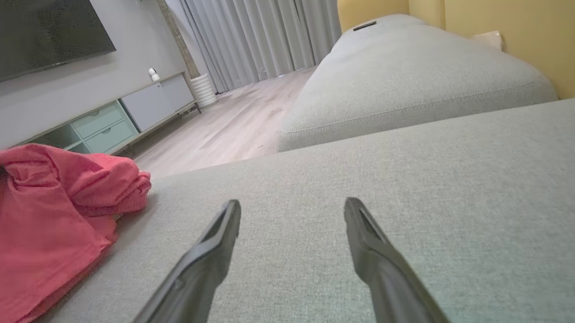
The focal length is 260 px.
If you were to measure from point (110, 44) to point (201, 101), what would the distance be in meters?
1.097

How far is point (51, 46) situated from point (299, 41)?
2.629 metres

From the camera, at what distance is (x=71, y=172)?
0.923 ft

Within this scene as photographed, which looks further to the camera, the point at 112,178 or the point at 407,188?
the point at 112,178

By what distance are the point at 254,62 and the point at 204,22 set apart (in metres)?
0.855

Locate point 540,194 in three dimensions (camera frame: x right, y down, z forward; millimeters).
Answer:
(172, 22, 166)

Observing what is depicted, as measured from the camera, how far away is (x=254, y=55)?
381.6 cm

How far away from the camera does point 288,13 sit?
3.443 metres

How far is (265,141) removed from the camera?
1.600 meters

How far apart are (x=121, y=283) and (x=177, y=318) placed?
222 millimetres

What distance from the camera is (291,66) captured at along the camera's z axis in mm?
3764

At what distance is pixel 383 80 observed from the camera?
59.5 centimetres

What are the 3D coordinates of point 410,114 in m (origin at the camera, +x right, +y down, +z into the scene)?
(0.237, -0.091, 0.501)

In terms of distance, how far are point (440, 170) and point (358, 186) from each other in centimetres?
7.0

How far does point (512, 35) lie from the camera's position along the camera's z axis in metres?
0.631

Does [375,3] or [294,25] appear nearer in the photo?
[375,3]

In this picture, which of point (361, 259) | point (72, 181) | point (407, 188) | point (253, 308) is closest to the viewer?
point (361, 259)

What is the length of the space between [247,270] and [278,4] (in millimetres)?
3840

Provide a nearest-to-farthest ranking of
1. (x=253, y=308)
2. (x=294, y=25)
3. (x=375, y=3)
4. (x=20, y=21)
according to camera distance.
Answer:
(x=253, y=308) < (x=20, y=21) < (x=375, y=3) < (x=294, y=25)

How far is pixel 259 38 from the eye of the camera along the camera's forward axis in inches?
144.94

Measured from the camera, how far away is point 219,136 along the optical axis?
2016 millimetres

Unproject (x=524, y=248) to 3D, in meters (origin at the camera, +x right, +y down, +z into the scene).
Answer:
(0.135, 0.049, 0.137)

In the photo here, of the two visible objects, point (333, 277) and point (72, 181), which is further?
point (72, 181)
